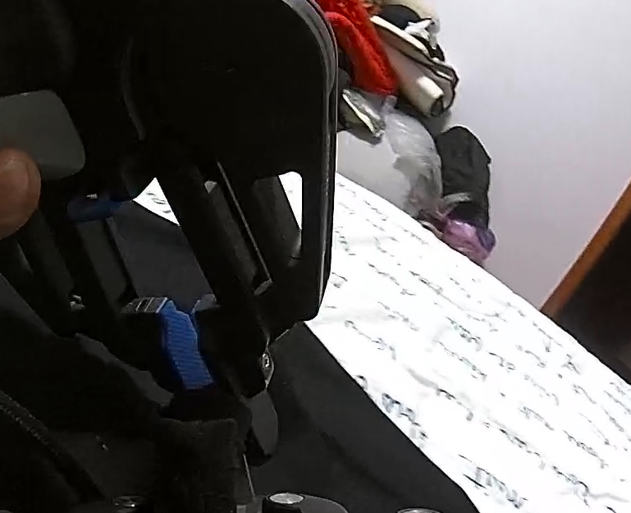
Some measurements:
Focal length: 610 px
- pixel (105, 305) camera depth: 0.20 m.
- depth at pixel (610, 38): 2.34 m.
- farther of pixel (43, 238) and pixel (477, 240): Pixel (477, 240).
- pixel (385, 43) z-depth: 2.19 m.
